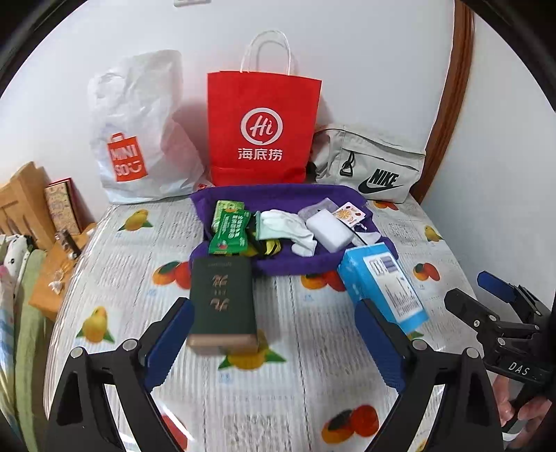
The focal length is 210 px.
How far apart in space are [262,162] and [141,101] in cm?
29.5

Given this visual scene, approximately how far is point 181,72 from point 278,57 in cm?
24.1

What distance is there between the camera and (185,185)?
429 mm

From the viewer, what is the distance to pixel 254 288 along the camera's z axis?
324 millimetres

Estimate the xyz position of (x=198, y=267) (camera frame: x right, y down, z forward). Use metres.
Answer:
(-0.098, 0.034, 0.263)

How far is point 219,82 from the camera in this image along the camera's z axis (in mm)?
320

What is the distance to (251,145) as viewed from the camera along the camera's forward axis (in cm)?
42.7

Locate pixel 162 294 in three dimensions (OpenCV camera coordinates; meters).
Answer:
(-0.173, 0.082, 0.291)

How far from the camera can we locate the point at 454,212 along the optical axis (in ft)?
1.761

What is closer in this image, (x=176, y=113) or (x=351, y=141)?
(x=176, y=113)

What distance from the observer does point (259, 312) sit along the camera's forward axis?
298mm

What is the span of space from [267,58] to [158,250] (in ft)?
1.633

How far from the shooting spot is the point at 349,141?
0.446 meters

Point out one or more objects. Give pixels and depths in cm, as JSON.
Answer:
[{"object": "purple towel", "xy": [278, 198], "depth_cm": 47.2}, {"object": "green packet", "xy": [231, 233], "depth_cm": 32.8}, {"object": "dark green box", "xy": [222, 303], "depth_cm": 23.3}, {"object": "white block", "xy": [328, 231], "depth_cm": 37.2}, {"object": "red paper bag", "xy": [264, 132], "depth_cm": 40.7}, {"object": "fruit-print sachet", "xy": [349, 214], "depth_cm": 41.9}]

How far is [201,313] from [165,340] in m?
0.154

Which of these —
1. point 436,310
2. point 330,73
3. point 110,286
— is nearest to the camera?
point 110,286

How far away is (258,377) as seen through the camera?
0.756 feet

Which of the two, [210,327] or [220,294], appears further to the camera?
[220,294]
